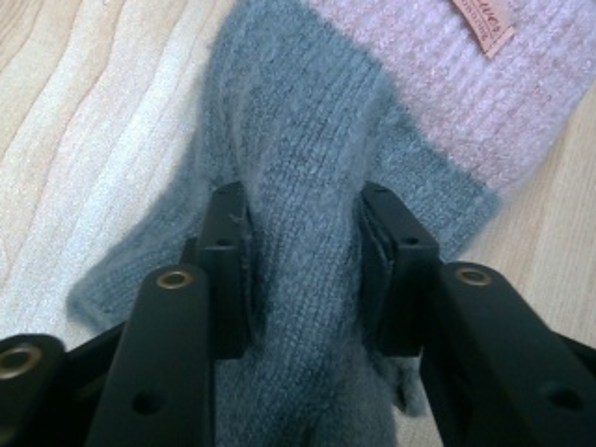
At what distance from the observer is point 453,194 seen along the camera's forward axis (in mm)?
105

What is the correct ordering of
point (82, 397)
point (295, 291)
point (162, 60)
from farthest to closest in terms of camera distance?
1. point (162, 60)
2. point (295, 291)
3. point (82, 397)

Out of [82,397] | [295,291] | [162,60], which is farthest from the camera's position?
[162,60]

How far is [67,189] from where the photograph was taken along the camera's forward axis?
11.4cm

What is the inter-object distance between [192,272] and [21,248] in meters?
0.071

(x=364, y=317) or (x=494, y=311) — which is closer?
(x=494, y=311)

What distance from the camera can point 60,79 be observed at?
12.1 centimetres

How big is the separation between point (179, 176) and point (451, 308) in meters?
0.084

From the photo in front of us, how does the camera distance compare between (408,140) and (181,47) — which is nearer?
(408,140)

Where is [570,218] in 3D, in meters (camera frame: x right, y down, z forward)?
(0.085, -0.001, 0.131)

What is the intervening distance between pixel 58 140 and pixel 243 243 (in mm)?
79

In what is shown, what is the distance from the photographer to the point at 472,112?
0.332ft

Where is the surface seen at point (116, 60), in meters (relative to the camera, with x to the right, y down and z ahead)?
(-0.058, -0.052, 0.125)

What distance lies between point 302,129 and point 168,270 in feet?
0.135

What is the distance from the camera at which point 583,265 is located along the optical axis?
0.421 feet

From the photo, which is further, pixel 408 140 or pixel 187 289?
pixel 408 140

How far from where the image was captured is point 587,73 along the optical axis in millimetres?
111

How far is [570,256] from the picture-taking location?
12.8cm

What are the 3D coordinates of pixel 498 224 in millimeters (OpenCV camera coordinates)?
(61, 0, 128)

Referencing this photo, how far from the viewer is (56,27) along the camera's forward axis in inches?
4.93

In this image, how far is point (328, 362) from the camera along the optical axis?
0.268 ft

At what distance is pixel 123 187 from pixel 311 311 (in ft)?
0.233

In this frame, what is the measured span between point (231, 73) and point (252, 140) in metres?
0.018
